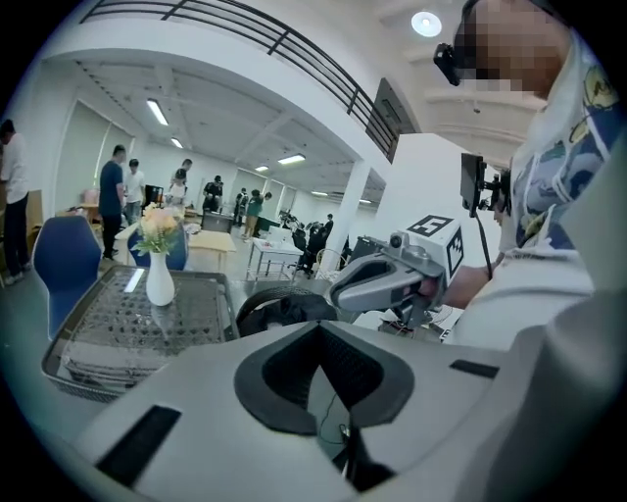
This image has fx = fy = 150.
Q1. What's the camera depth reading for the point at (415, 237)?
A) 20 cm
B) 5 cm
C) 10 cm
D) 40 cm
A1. A

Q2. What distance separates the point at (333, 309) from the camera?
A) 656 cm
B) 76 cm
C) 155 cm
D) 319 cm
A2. B

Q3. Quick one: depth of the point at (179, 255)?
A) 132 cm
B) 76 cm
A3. B

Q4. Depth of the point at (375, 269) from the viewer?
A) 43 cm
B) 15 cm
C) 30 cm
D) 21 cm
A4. D

